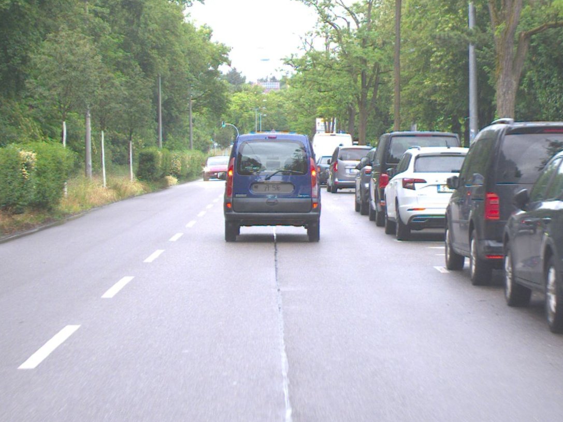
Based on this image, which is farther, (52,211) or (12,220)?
(52,211)

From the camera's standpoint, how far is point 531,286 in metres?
16.4

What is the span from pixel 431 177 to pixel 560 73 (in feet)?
57.3

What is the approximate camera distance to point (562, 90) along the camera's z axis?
153 feet

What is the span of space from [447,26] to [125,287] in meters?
55.7

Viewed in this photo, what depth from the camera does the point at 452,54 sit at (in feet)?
231

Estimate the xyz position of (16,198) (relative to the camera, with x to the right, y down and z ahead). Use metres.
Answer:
(-5.07, -0.25, 33.98)

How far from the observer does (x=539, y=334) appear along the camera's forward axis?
576 inches

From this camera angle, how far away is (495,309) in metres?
16.8

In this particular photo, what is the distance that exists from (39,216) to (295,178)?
10.9 metres

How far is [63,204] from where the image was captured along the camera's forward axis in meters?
40.3

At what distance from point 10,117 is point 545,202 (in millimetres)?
58550

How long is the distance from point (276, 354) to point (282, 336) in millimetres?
1247

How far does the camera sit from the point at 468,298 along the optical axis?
1828 centimetres

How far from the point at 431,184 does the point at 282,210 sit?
270 centimetres

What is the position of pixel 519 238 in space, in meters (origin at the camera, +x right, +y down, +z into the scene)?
(2.30, 0.26, 17.11)

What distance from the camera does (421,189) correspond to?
30249 millimetres

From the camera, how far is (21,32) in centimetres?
6699

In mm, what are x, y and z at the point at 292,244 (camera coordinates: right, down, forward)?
(176, 545, 29110)
